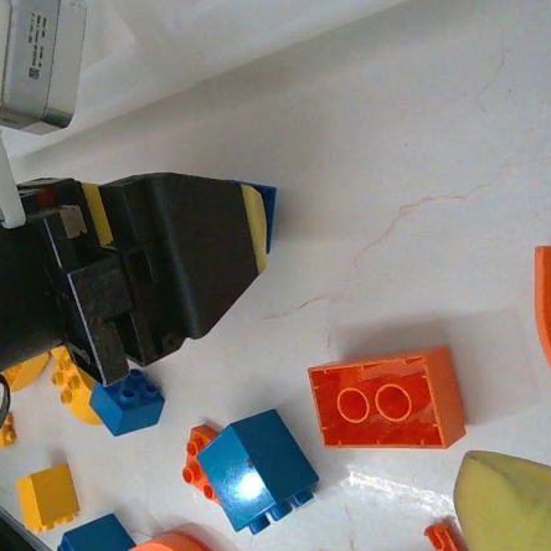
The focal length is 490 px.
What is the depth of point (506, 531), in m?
0.079
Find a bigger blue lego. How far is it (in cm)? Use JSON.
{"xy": [258, 472], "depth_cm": 20.4}
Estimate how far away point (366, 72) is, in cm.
19.3
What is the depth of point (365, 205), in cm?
19.6
